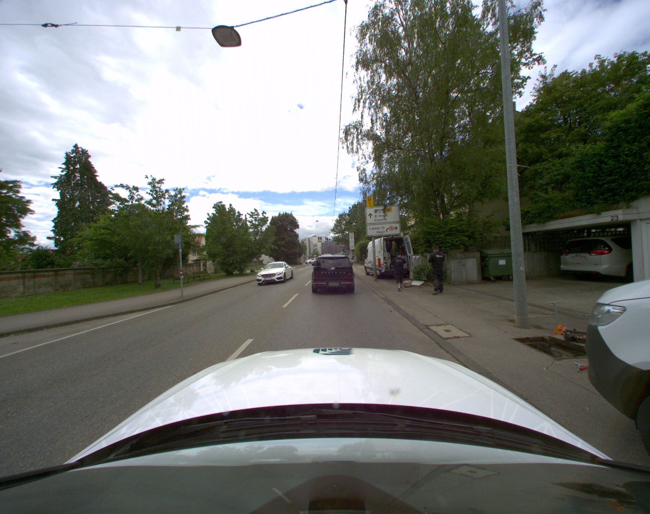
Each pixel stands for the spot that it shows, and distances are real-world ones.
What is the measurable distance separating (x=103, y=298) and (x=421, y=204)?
15946 millimetres

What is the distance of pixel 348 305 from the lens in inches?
308

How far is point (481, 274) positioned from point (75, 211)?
5051 centimetres

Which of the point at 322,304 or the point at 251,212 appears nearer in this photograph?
the point at 322,304

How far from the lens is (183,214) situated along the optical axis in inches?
554

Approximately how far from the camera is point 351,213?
55.1 meters

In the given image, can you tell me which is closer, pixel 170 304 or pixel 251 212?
pixel 170 304

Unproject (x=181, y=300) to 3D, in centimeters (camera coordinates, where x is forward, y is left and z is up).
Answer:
(1058, 642, -193)

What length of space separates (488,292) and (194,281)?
65.5 ft

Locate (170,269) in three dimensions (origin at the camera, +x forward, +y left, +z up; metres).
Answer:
(25.31, 16.54, -1.41)

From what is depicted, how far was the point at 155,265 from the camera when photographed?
1421 centimetres

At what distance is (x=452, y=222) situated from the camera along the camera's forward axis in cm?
1103

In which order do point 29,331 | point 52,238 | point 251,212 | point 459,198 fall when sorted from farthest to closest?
point 52,238, point 251,212, point 459,198, point 29,331

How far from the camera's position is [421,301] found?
25.2 feet

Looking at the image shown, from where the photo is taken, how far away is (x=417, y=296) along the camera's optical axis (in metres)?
8.74

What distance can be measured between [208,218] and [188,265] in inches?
370

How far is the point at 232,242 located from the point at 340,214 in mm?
33404

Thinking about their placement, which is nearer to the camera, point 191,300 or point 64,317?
point 64,317

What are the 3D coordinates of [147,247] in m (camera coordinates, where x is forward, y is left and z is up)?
(13.09, 9.80, 0.41)

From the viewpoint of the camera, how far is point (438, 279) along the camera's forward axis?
9.09 metres

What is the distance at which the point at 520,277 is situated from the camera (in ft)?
15.3

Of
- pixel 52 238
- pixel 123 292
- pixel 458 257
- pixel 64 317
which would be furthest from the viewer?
pixel 52 238

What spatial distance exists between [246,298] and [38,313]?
22.0 feet
